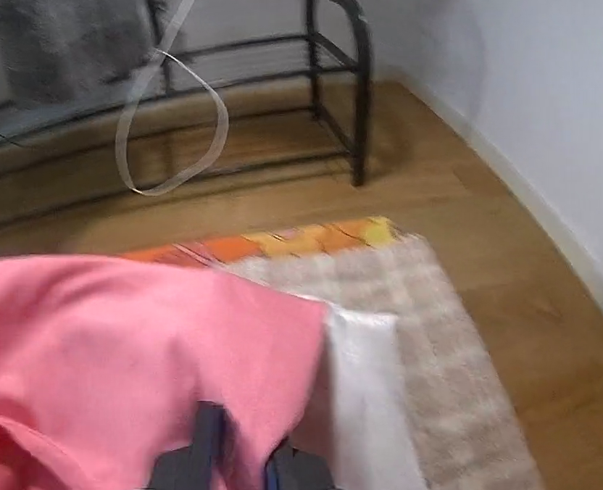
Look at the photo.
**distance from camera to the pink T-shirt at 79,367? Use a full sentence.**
Judging by eye, the pink T-shirt at 79,367 is 14.1cm from the camera.

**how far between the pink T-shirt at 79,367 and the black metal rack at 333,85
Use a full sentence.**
distance from the pink T-shirt at 79,367 to the black metal rack at 333,85 is roughly 116.1cm

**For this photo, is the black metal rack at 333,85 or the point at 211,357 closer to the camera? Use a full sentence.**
Looking at the black metal rack at 333,85 and the point at 211,357, what sits nearer the lens is the point at 211,357.

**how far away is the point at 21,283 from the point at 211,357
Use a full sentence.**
distance from the point at 211,357 to the point at 21,283 is roughly 10.3cm

